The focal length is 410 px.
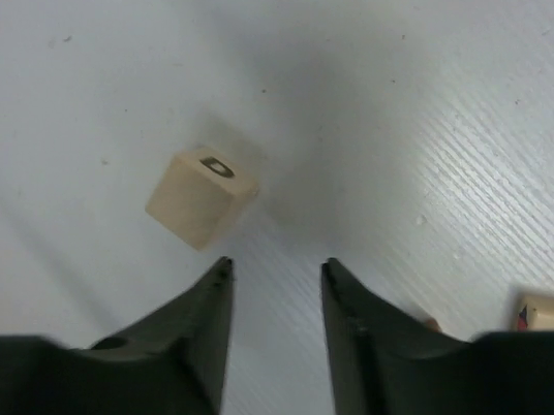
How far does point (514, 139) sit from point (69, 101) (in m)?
0.199

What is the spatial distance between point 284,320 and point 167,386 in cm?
13.4

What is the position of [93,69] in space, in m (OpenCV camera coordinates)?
(-0.087, -0.065, 0.191)

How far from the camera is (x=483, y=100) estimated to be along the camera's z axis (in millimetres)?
153

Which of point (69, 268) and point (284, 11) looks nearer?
point (284, 11)

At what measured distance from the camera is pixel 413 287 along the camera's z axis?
0.173 meters

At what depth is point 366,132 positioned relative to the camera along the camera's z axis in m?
0.166

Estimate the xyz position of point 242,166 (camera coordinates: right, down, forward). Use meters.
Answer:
(-0.015, -0.018, 0.182)

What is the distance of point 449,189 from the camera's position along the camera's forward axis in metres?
0.162

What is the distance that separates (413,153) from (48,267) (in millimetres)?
198

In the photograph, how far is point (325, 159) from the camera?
17.2 cm

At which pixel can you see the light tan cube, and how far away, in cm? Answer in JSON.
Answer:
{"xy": [202, 199], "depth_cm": 15.5}

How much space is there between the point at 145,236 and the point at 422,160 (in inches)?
5.29

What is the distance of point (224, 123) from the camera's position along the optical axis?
0.180 metres

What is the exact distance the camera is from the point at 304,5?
0.531ft

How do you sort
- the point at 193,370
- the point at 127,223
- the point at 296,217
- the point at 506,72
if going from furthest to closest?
the point at 127,223 > the point at 296,217 > the point at 506,72 > the point at 193,370

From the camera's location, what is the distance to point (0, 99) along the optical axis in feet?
0.683

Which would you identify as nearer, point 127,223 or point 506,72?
point 506,72
